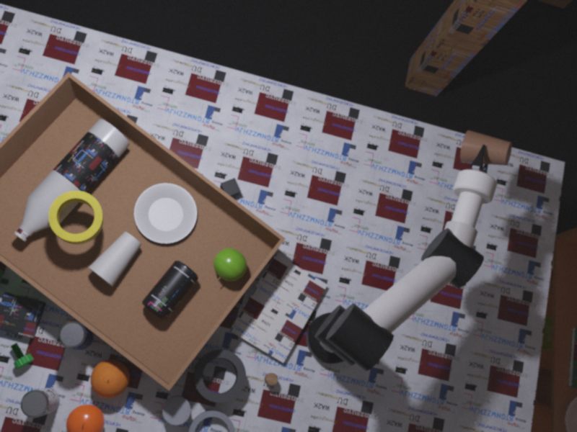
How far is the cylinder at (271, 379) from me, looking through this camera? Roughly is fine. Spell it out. one hundred forty-nine centimetres
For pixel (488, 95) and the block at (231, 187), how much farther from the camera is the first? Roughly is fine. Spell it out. one hundred five centimetres
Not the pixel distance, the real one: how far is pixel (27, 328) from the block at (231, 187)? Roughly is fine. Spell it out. fifty-four centimetres
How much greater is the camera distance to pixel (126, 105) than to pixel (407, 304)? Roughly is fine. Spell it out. thirty-one centimetres
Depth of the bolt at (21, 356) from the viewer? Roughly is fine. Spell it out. one hundred forty-three centimetres
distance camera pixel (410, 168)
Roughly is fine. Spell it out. one hundred sixty-nine centimetres
